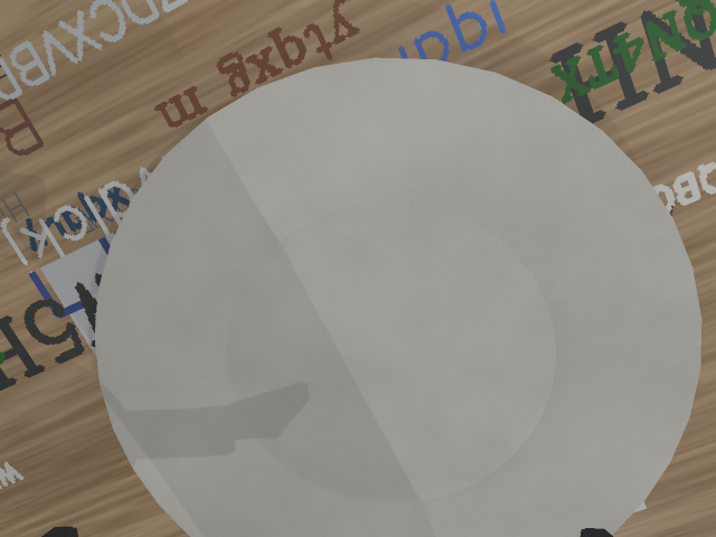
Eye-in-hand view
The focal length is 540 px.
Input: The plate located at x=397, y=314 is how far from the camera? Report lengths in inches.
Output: 8.4 inches
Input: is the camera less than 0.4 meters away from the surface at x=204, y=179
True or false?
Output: true
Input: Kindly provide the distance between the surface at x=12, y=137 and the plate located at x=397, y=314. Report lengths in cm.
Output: 16.2 centimeters
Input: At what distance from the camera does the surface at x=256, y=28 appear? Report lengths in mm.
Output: 191 millimeters
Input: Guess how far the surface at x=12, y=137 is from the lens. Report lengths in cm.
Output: 20.7 centimeters
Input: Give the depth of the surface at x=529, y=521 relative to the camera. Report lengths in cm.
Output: 22.7 centimeters
